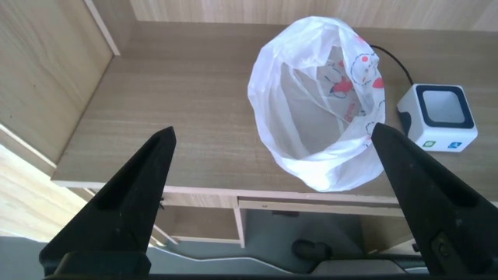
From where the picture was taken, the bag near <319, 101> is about 532 mm away.
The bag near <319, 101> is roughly 226 mm across.
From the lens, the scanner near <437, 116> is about 446 mm away.
